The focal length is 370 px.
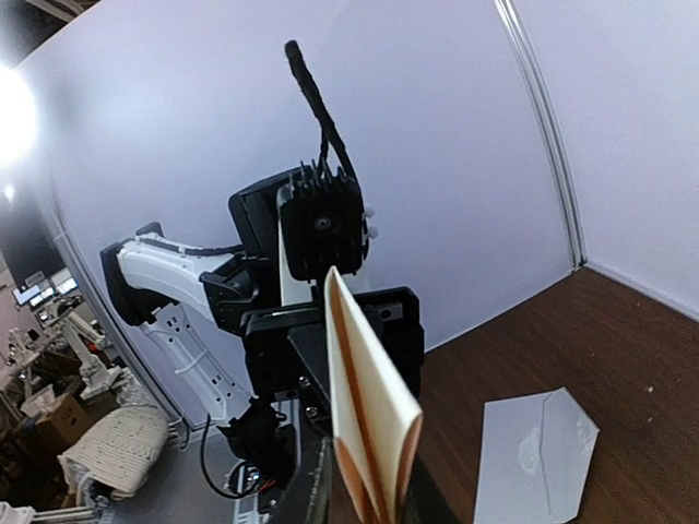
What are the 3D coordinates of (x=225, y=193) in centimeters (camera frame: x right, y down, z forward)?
(-23.1, -11.8, 63.0)

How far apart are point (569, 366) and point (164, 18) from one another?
926mm

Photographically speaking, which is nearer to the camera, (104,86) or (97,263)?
(104,86)

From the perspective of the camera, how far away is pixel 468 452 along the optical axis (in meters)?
0.459

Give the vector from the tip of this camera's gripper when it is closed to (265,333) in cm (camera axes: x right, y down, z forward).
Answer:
(-4.6, -1.8, 8.7)

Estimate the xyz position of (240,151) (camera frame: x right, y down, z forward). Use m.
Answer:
(-0.201, -0.191, 0.615)

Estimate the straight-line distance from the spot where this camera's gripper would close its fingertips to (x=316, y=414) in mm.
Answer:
97

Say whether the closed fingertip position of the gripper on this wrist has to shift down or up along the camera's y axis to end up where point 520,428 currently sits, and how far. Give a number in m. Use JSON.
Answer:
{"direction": "down", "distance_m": 0.185}

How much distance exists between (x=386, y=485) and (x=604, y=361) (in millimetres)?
577

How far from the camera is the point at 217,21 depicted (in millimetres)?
539

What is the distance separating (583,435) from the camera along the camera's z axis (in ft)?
1.219

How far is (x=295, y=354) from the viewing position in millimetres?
167

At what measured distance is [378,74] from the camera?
617mm

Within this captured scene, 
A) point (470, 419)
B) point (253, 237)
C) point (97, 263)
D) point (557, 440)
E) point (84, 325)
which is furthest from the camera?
point (84, 325)

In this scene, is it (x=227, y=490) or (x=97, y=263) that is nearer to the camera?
(x=227, y=490)

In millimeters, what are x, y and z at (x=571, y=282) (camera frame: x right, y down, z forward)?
(466, 49, 702)

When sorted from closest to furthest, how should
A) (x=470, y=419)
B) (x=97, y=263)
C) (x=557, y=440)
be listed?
(x=557, y=440) → (x=470, y=419) → (x=97, y=263)

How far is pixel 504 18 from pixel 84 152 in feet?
2.868

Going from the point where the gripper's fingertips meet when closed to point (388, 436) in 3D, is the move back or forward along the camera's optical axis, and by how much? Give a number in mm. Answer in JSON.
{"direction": "back", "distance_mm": 24}

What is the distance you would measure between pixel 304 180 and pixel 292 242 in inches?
1.14

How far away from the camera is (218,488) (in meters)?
0.551

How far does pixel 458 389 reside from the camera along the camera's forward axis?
23.02 inches

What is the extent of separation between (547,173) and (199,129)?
71.6 cm

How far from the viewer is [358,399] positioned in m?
0.090

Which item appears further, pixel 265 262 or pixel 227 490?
pixel 227 490

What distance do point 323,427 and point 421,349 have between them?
0.249 ft

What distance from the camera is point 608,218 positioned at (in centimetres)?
63.7
